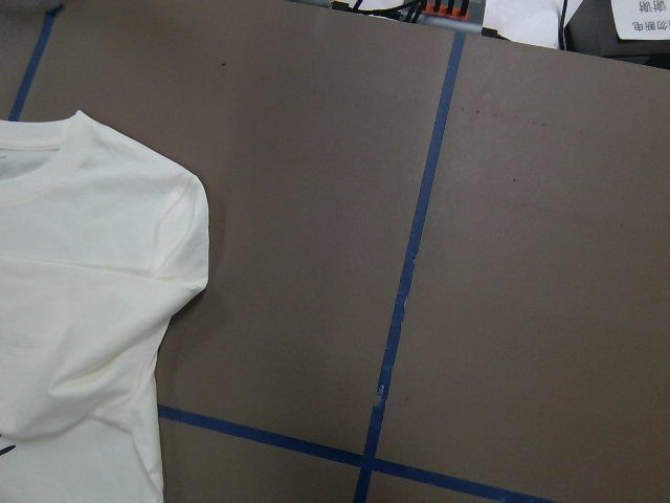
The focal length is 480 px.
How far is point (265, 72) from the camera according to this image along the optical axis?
463mm

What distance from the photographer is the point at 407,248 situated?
0.427 m

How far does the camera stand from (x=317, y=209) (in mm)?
437

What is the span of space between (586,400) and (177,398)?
342mm

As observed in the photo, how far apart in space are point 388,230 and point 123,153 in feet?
0.839

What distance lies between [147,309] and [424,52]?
1.135 feet

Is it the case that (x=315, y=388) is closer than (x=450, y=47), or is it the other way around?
(x=315, y=388)

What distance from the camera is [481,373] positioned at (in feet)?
1.330

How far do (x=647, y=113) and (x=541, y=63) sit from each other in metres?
0.105

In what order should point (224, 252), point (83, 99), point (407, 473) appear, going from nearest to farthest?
point (407, 473)
point (224, 252)
point (83, 99)

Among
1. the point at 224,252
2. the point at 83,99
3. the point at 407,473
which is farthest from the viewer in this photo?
the point at 83,99

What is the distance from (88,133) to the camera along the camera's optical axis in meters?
0.454

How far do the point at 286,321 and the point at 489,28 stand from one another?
402 millimetres

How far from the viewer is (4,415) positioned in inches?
16.05

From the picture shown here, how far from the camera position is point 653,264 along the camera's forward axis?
0.416 meters

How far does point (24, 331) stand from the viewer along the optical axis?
42.4 centimetres

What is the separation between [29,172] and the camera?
1.485 feet

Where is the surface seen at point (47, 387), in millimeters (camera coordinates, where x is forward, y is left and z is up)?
(412, 246, -117)

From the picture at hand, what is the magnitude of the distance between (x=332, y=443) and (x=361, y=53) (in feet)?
1.160

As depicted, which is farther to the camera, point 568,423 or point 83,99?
point 83,99

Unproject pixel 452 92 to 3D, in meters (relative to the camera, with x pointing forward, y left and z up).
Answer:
(0.451, -0.109, 0.147)

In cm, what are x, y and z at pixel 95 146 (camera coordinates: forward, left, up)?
(45.2, 22.5, 9.7)

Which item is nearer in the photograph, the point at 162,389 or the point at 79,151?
the point at 162,389
